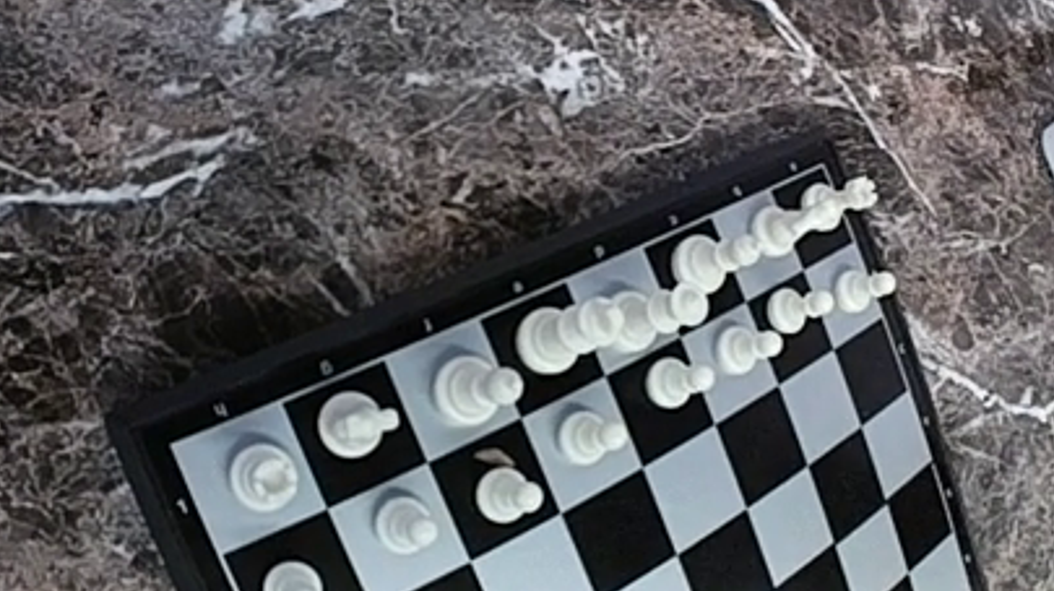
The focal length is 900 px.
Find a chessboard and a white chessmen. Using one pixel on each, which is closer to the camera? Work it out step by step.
Chessboard: pixel (719, 576), depth: about 27.1 cm
White chessmen: pixel (355, 423), depth: about 23.5 cm
Comparison: 23.5 < 27.1
Answer: white chessmen
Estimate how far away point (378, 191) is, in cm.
27.9
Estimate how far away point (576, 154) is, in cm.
30.5
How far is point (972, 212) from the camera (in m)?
0.372
